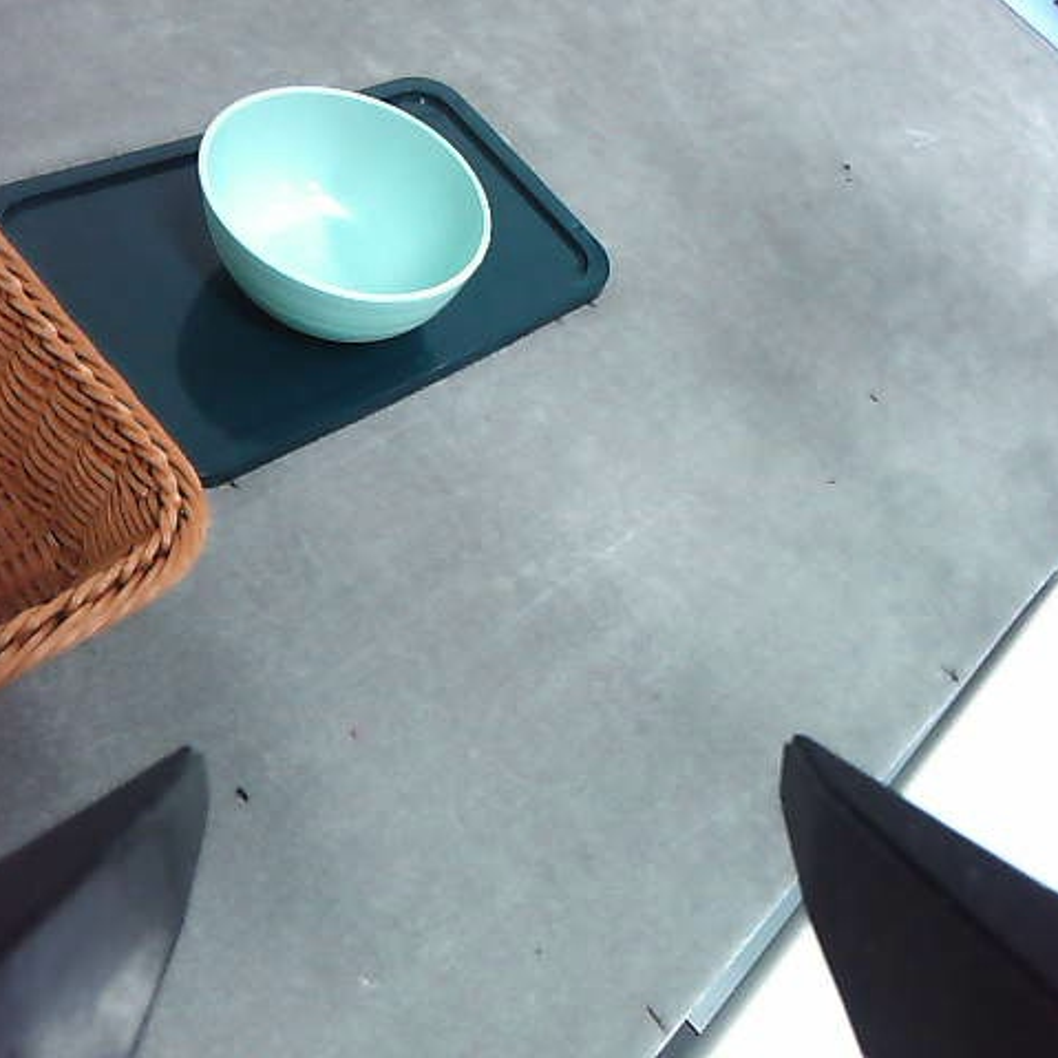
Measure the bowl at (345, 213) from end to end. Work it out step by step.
Physical span ≈ 12.1 cm
Endpoints: (234, 105), (439, 309)
Apparent span = √((439 − 234)² + (309 − 105)²) = 289 px
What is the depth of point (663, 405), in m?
0.493
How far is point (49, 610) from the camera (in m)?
0.285
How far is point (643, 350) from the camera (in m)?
0.508
